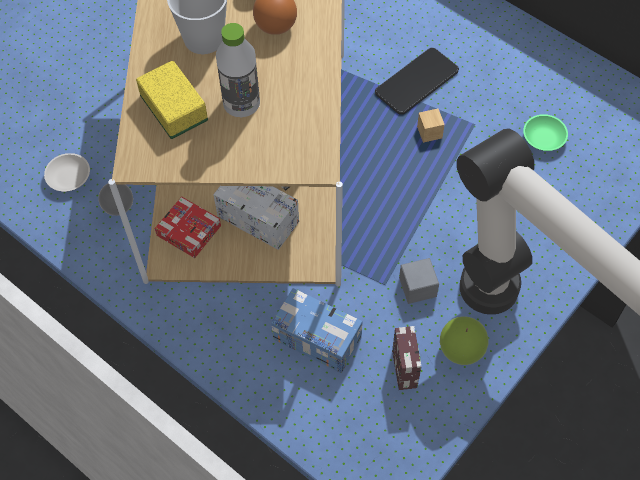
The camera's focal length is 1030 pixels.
Input: Would you say the cup near (200, 29) is behind the spot at pixel (56, 167), depth-wise, from the camera's view?
Output: no
Input: Would you say the bowl near (67, 172) is behind the sponge near (172, 99), depth-wise, from the camera's view?
Output: yes
Input: Would you say the spot at pixel (88, 65) is behind the box near (406, 358), depth-wise, from the camera's view?
Output: yes
Input: For this image, determine the depth of the spot at pixel (163, 80). A rough figure will do.
Output: 1.5 metres
